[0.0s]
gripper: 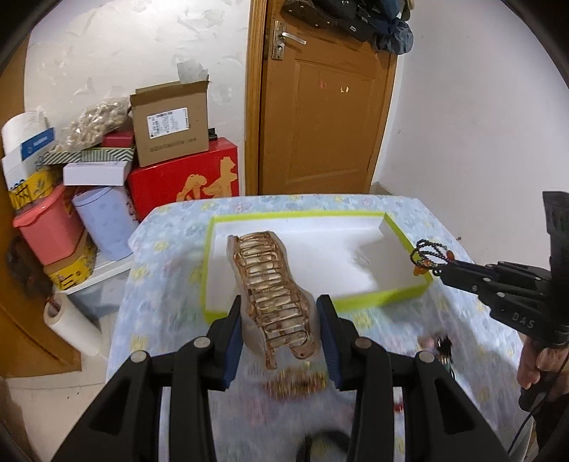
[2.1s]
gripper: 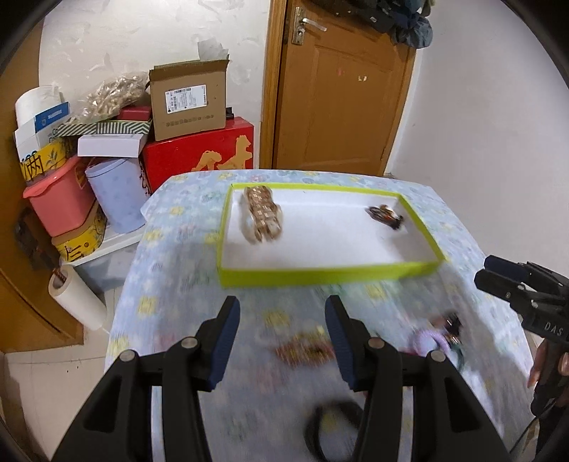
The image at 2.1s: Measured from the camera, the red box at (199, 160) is 26.1 in away.
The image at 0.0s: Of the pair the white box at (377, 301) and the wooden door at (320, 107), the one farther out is the wooden door.
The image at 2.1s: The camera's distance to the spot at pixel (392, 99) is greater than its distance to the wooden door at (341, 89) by 5.4 in.
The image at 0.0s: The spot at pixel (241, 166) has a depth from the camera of 35.7 in.
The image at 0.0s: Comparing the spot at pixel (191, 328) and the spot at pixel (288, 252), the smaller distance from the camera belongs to the spot at pixel (191, 328).
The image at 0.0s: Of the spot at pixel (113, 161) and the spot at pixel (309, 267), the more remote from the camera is the spot at pixel (113, 161).
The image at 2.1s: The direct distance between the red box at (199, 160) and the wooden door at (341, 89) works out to 28.2 in.
